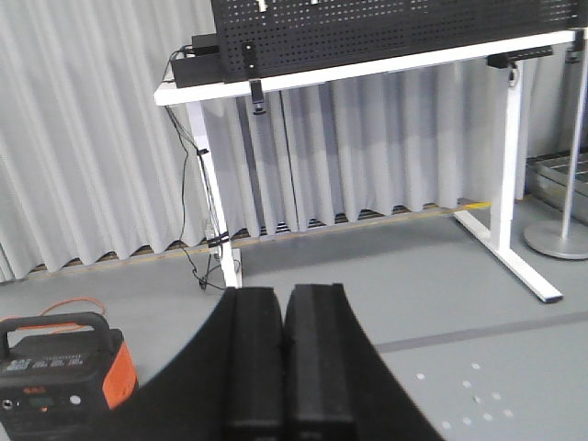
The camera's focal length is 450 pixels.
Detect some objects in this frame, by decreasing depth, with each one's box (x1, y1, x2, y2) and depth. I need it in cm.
1. gray metal rack: [526, 152, 588, 225], 201.7 cm
2. white curtain: [0, 0, 562, 282], 190.3 cm
3. black cable: [165, 107, 220, 233], 187.4 cm
4. white metal pole stand: [524, 31, 588, 260], 175.8 cm
5. white metal pole stand: [454, 61, 563, 303], 174.5 cm
6. white desk: [154, 31, 575, 302], 174.4 cm
7. white metal pole stand: [187, 102, 243, 288], 161.2 cm
8. black box: [171, 34, 223, 88], 116.4 cm
9. black perforated panel: [211, 0, 588, 81], 112.8 cm
10. black and orange case: [0, 312, 138, 441], 109.5 cm

